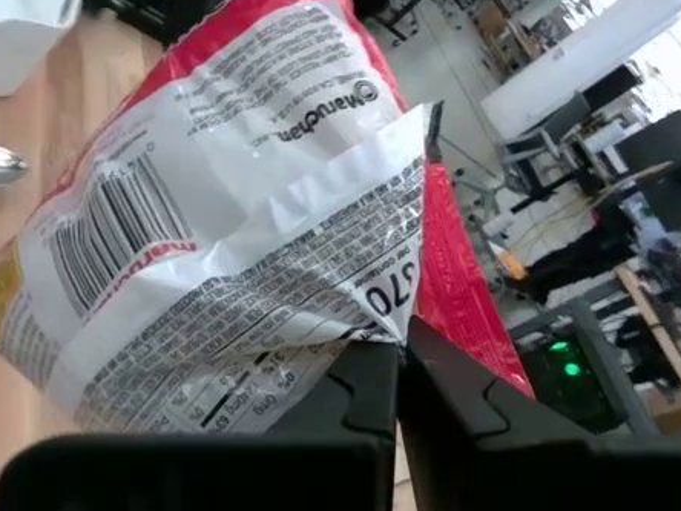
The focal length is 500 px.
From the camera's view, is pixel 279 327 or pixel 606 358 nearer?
pixel 279 327

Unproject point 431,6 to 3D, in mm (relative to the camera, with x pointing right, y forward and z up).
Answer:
(912, 4900, 2479)

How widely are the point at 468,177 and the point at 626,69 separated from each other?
1.54 meters

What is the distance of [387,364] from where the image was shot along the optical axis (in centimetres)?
7.8

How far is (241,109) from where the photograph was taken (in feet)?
0.32

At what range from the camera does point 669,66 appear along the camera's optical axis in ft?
13.38

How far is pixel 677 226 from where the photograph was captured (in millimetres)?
3025

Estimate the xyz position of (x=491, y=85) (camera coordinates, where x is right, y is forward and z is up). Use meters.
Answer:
(1.374, 4.465, 1.546)

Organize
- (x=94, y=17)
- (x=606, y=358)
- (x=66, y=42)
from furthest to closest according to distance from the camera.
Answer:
(x=606, y=358) > (x=94, y=17) > (x=66, y=42)

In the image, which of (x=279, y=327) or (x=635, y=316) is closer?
(x=279, y=327)

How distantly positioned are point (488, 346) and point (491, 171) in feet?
14.63

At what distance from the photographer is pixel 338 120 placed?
94mm

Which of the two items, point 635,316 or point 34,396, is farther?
point 635,316

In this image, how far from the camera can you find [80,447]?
35mm

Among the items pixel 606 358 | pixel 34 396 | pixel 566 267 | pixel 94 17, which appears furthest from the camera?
pixel 566 267

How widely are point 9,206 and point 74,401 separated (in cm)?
28.1

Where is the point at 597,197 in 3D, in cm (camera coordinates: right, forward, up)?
(164.2, 312.9, 37.2)

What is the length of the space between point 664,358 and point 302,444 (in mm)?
3257

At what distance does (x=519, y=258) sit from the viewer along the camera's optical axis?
3.66m

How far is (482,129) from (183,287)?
15.439 feet

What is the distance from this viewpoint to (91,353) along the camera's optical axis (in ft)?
0.31

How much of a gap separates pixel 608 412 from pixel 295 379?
2.97 meters

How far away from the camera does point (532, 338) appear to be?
9.916ft
